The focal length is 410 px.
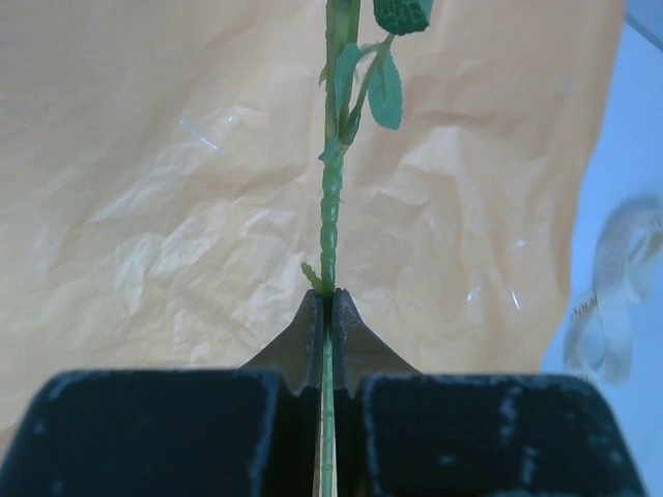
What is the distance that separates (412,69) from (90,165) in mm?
228

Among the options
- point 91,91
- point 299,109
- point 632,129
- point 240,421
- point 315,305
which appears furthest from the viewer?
point 632,129

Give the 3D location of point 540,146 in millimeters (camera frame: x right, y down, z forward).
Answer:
(150, -77, 293)

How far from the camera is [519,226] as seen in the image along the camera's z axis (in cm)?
32.0

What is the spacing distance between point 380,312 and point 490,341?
0.387 feet

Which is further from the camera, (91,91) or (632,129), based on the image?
(632,129)

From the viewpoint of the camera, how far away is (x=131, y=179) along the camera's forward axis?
25.6cm

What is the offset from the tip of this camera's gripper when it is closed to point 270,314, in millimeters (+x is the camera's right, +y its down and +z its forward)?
(-46, 28, 150)

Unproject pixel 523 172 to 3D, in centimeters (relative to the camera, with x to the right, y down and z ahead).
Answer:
(14.1, -5.9, 30.1)

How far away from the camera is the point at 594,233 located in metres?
0.403

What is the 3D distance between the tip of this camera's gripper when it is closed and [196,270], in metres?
0.158

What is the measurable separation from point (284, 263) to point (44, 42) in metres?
0.194

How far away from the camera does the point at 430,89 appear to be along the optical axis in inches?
11.62

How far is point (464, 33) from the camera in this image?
284 millimetres

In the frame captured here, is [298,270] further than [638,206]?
No

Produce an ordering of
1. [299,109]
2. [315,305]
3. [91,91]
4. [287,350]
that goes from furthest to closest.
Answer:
1. [299,109]
2. [91,91]
3. [315,305]
4. [287,350]

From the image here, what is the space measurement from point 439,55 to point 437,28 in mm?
18

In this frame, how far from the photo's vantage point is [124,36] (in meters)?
0.243

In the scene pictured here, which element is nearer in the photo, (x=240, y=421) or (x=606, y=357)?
(x=240, y=421)

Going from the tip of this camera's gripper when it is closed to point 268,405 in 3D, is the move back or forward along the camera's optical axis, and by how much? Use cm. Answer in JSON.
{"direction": "back", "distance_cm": 11.4}

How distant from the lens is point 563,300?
356 millimetres

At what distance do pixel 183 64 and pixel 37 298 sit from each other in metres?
0.173

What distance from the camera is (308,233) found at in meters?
0.299

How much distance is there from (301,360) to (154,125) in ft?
0.747

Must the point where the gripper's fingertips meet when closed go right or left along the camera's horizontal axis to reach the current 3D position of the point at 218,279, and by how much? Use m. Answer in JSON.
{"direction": "left", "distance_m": 0.080}

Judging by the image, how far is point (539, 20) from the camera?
0.269 meters

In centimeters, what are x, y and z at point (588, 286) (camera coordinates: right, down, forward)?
(26.0, 3.5, 41.0)
